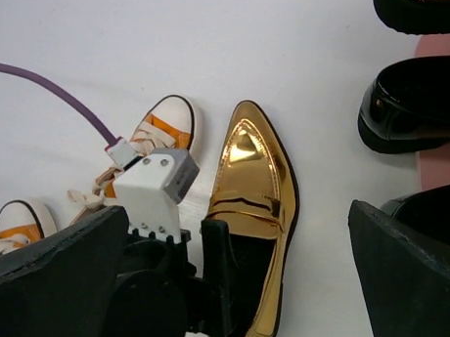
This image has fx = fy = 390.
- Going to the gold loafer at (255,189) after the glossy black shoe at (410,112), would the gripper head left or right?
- Left.
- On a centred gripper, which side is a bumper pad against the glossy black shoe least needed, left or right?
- Left.
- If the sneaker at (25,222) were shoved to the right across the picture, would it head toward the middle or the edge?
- The middle.
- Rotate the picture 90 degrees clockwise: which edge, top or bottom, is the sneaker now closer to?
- Top.
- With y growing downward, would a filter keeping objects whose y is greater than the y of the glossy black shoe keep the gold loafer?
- Yes.
